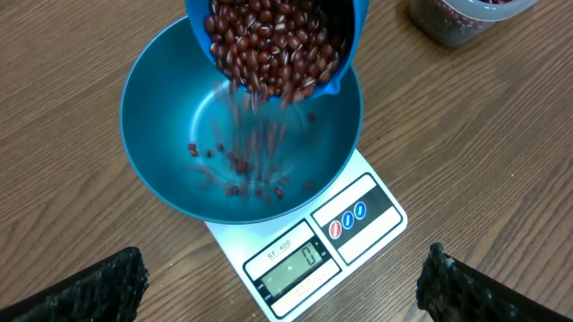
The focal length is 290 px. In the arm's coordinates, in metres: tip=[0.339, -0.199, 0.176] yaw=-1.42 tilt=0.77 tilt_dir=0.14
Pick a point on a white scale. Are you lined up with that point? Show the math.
White scale: at (295, 253)
Where the gripper would land if it went straight down: (284, 259)
Error right in the picture ≈ 0.010 m
Error up in the picture ≈ 0.006 m
Picture right, in the arm's axes = (cos(yaw), sin(yaw)) = (cos(-1.42), sin(-1.42)) = (0.150, -0.989)
Picture up, in the arm's axes = (-sin(yaw), cos(yaw)) = (0.989, 0.150)
Move = error right · picture right + error up · picture up = 0.010 · (0.150, -0.989) + 0.006 · (0.989, 0.150) = (0.007, -0.009) m
New position = tip + move = (0.339, -0.199) + (0.007, -0.009) = (0.346, -0.208) m
Length of the move = √(0.007² + (-0.009)²) = 0.011 m
Lined up (within 0.02 m)? 0.011 < 0.02, so yes
